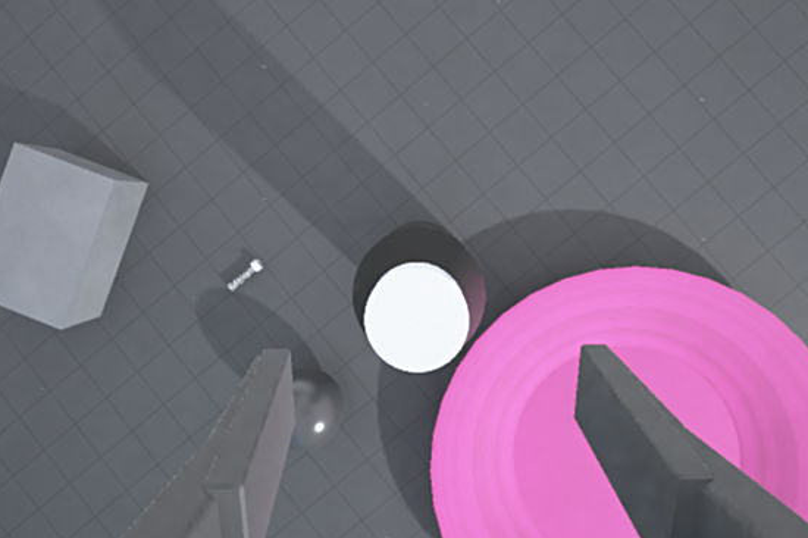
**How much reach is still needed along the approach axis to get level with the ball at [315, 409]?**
approx. 11.4 cm

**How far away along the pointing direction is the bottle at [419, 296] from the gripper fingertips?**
approx. 3.9 cm

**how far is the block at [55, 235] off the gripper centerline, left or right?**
left: 17.9 cm

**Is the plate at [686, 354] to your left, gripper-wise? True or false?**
false

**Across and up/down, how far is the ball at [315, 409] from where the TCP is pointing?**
left: 4.5 cm, down: 9.1 cm

